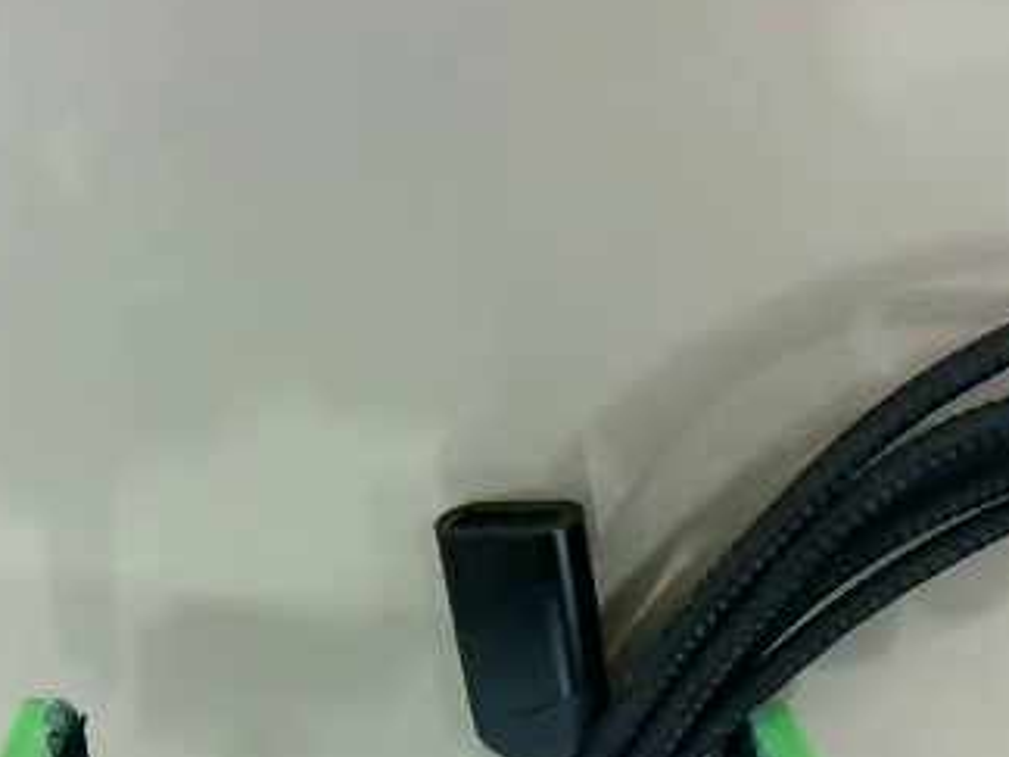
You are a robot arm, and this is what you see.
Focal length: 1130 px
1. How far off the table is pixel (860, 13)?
0.0 inches
